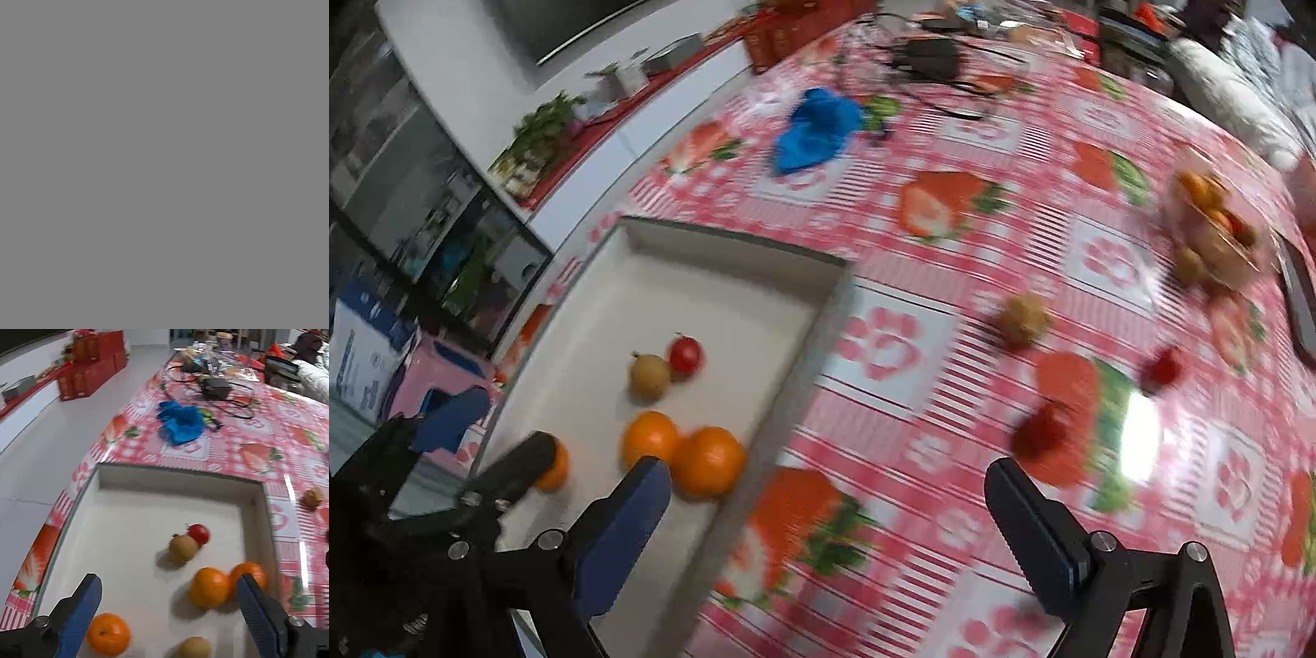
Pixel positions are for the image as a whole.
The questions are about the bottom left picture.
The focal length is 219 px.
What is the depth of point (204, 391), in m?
0.421
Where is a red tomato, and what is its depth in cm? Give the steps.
Position in the image: (199, 534)
Edge pixels: (190, 525), (208, 541)
Apparent size = √((208 − 190)² + (541 − 525)²) = 24 px
Actual size ≈ 2.4 cm
Distance from the camera = focal length × actual size / apparent size = 219 × 2.4 / 24 = 21.9 cm
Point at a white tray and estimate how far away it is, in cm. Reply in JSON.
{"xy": [138, 480], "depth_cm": 26.9}
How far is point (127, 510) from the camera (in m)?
0.257
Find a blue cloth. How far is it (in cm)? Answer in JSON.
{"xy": [181, 425], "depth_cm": 36.2}
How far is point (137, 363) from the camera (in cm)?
251.8
